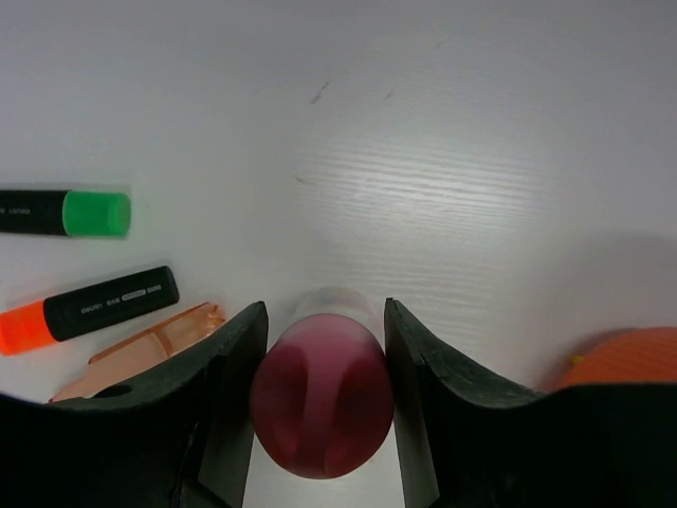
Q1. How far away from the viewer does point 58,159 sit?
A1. Point 58,159 sits 0.251 metres from the camera.

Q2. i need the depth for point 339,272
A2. The z-distance from the camera to point 339,272 is 0.256 metres.

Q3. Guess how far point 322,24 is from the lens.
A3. Along the camera's viewing axis, point 322,24 is 0.256 metres out.

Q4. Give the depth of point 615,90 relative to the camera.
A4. In camera coordinates, point 615,90 has a depth of 0.261 metres.

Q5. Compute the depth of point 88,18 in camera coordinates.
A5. Point 88,18 appears at a camera distance of 0.252 metres.

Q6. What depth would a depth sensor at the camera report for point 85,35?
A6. From the viewpoint of this photo, point 85,35 is 0.252 metres away.

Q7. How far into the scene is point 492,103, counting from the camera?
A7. Seen from the camera, point 492,103 lies at a depth of 0.259 metres.

